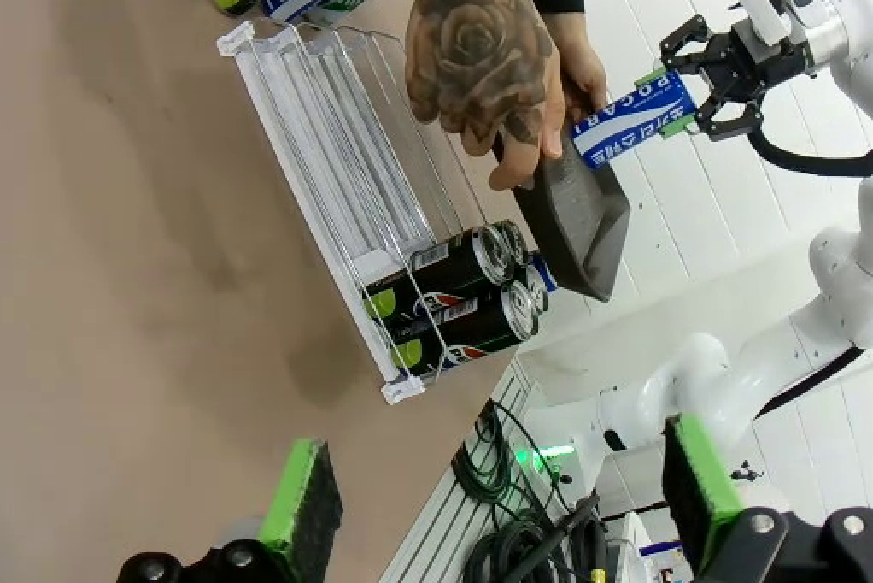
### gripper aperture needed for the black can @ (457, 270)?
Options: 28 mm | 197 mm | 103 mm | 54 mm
54 mm

